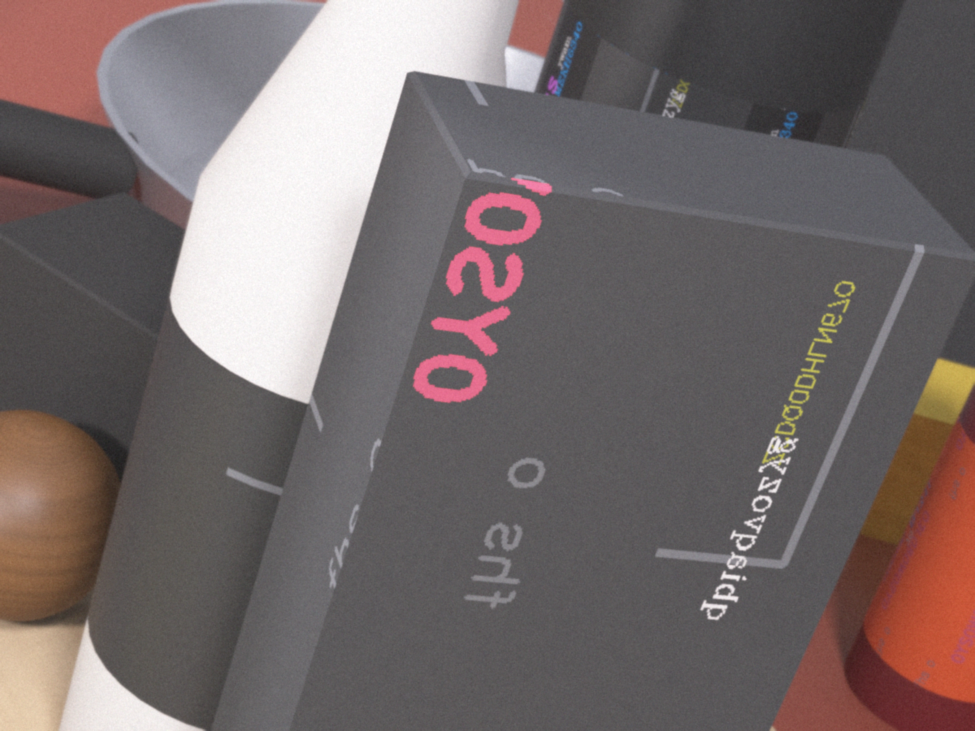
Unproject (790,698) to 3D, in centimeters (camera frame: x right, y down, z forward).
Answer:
(7.9, 8.7, 55.1)

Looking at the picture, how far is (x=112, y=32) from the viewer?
0.812 m

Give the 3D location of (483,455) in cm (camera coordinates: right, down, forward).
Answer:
(-0.1, 1.3, 31.5)

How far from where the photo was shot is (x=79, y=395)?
0.495 m

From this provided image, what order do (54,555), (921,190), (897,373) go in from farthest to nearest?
(921,190) → (54,555) → (897,373)

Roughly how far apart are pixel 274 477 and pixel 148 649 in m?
0.049

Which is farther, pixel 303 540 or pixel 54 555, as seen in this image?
pixel 54 555

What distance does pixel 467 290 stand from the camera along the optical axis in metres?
0.299

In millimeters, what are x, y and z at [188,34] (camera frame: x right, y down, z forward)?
(-102, -114, 728)

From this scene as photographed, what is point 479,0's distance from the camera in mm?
355

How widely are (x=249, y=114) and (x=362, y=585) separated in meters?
0.097

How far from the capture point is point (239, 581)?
0.390 m

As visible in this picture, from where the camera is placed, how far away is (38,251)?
49.5cm

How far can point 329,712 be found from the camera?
334mm

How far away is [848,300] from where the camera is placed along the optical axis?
0.318 meters

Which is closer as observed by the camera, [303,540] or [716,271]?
[716,271]

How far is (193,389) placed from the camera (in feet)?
1.249

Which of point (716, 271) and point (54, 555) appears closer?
point (716, 271)

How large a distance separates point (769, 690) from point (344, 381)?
91 mm

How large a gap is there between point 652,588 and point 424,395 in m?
0.057

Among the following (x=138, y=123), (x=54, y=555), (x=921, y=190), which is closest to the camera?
(x=54, y=555)

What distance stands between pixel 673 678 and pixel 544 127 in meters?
0.097

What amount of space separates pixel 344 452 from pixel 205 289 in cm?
6.3
